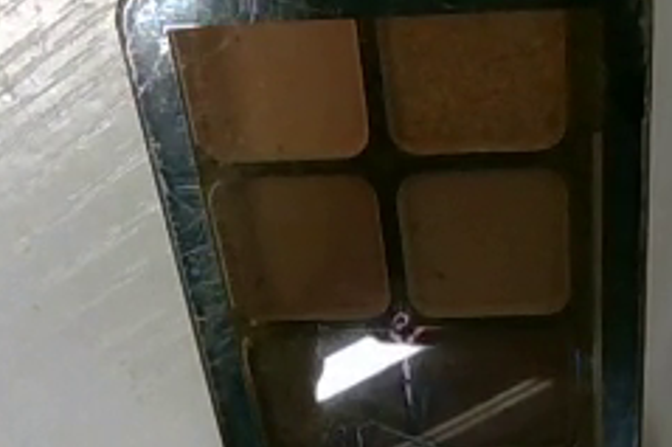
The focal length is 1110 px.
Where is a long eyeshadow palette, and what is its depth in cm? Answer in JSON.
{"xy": [397, 125], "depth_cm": 11.1}
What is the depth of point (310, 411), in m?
0.131
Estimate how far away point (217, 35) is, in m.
0.107
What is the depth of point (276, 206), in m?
0.117
